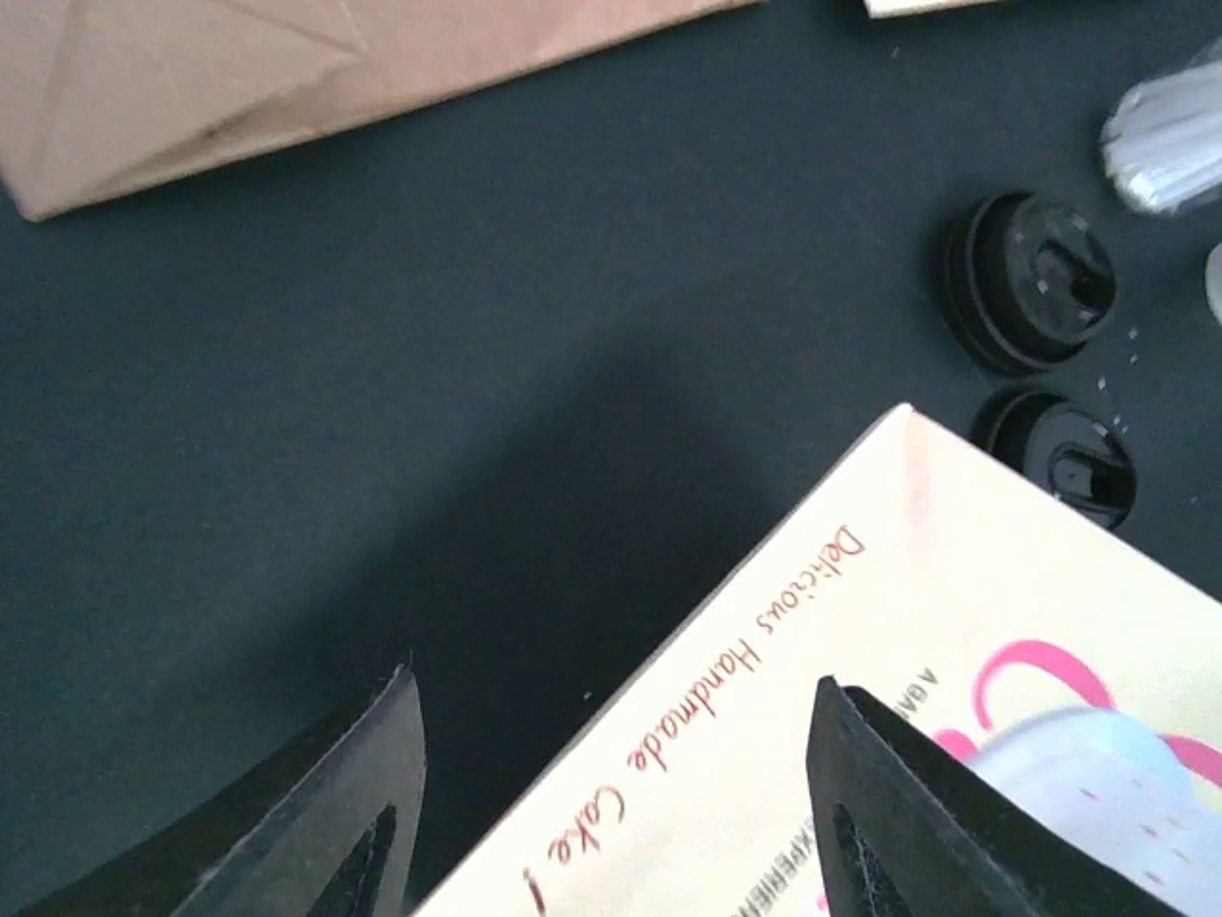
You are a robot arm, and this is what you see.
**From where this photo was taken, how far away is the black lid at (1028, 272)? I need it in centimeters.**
33.2

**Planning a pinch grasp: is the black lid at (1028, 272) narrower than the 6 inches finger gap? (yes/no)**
yes

